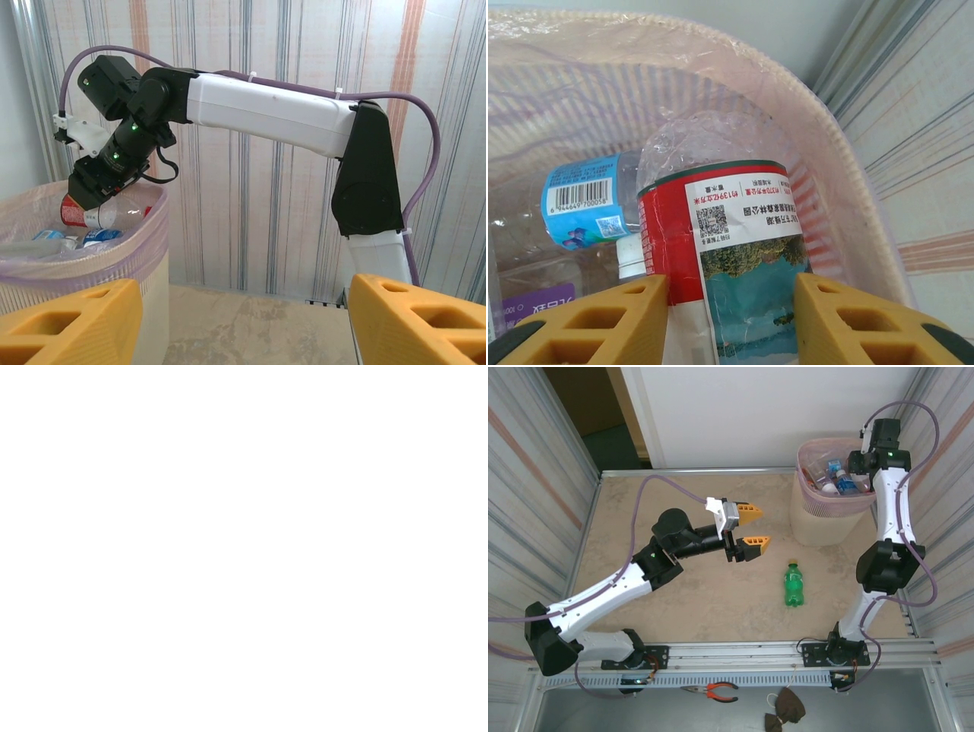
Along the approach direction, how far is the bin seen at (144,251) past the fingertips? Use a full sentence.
Measured along the approach axis, the fingertips are short of the bin seen at (144,251) by 23 cm.
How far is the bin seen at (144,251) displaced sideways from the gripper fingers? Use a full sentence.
To be in line with the bin seen at (144,251), the fingertips should slide 12 cm to the left.
